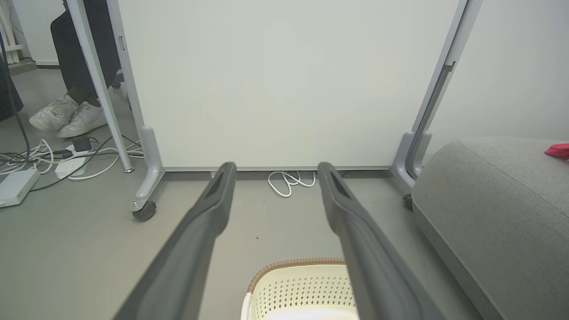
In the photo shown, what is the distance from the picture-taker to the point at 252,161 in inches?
32.56

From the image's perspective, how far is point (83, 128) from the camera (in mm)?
1125

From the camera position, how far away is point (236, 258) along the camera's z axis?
23.31 inches

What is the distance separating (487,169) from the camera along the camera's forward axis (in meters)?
0.46

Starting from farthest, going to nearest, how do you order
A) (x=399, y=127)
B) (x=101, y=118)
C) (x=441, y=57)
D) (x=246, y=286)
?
1. (x=101, y=118)
2. (x=399, y=127)
3. (x=441, y=57)
4. (x=246, y=286)

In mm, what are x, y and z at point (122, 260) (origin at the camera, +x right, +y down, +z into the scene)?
(-434, 288, 563)

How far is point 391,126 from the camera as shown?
81.3cm

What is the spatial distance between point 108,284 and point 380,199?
0.88 meters

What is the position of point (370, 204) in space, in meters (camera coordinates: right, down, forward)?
(0.322, 0.193, 0.812)

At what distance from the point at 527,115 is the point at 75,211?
5.692 feet

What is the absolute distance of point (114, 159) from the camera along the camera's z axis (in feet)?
3.13

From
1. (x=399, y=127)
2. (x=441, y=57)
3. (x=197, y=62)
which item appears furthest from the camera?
(x=399, y=127)

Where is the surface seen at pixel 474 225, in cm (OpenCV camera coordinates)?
(41.8, 16.0, 46.2)

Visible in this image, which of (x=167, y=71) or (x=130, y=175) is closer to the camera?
(x=167, y=71)

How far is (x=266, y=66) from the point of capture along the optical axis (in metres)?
0.66

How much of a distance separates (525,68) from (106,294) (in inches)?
57.52

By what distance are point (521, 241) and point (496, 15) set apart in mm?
691

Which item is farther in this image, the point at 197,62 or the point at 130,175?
the point at 130,175

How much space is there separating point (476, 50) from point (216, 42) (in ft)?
2.73

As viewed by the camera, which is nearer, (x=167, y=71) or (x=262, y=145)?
(x=167, y=71)

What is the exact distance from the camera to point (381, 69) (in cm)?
69.9

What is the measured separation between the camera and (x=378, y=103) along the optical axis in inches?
29.88

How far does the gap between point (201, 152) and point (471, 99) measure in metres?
1.02
